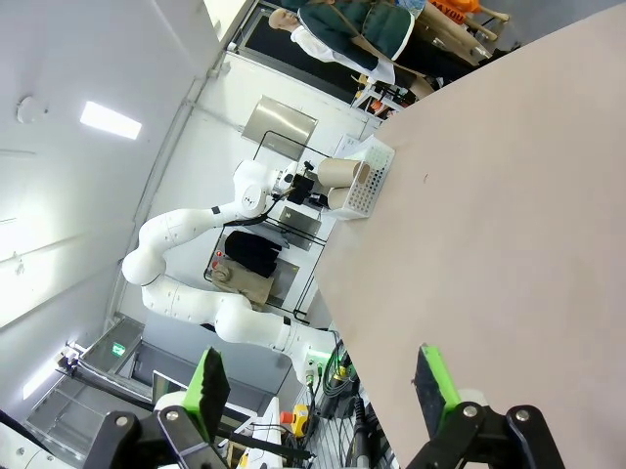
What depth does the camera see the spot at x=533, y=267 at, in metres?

Approx. 0.297 m.

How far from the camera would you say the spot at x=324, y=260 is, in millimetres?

Approx. 1138 mm.

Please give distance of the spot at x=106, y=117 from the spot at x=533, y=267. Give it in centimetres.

Approx. 279.6 cm.

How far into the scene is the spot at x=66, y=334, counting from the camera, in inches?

Approx. 113.9 in.

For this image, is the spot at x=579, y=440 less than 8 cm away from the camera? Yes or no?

No.

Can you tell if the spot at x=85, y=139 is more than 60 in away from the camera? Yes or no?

Yes.

